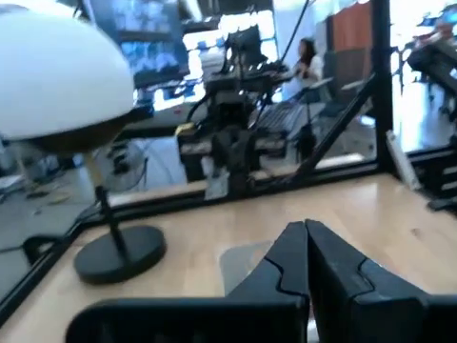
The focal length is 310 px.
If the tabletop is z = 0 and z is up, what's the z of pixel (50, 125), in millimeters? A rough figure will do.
265
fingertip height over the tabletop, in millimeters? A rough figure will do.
253
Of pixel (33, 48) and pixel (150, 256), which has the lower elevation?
pixel (150, 256)
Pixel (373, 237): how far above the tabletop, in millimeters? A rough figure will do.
0
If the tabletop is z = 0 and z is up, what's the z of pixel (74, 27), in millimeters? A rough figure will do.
381
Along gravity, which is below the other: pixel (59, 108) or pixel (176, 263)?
pixel (176, 263)
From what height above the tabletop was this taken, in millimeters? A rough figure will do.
312
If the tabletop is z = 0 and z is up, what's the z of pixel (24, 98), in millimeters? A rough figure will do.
301
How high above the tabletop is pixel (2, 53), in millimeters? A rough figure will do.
355
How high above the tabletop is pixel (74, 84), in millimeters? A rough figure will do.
309
